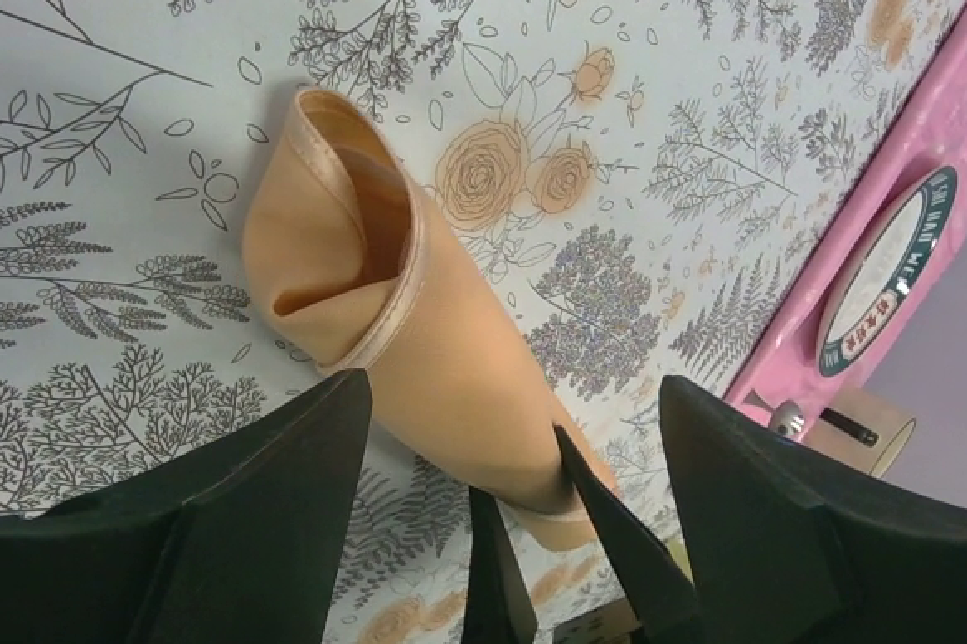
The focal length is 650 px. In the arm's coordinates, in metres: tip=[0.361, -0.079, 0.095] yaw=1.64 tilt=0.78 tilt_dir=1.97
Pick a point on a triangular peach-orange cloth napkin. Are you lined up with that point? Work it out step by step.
Triangular peach-orange cloth napkin: at (362, 276)
Where the gripper would land if lowered straight down: (403, 304)
Error right in the picture ≈ -0.004 m
Error up in the picture ≈ 0.004 m
Picture right, in the arm's axes = (cos(yaw), sin(yaw)) = (cos(1.64), sin(1.64)) = (-0.069, 0.998)
Picture up, in the arm's axes = (-sin(yaw), cos(yaw)) = (-0.998, -0.069)
Move = error right × picture right + error up × picture up = -0.004 × (-0.069, 0.998) + 0.004 × (-0.998, -0.069) = (-0.004, -0.004) m
Target = tip + move = (0.361, -0.079) + (-0.004, -0.004) = (0.357, -0.083) m
Distance to move = √((-0.004)² + (-0.004)²) = 0.006 m
Lined up (within 0.02 m)? 0.006 < 0.02, so yes
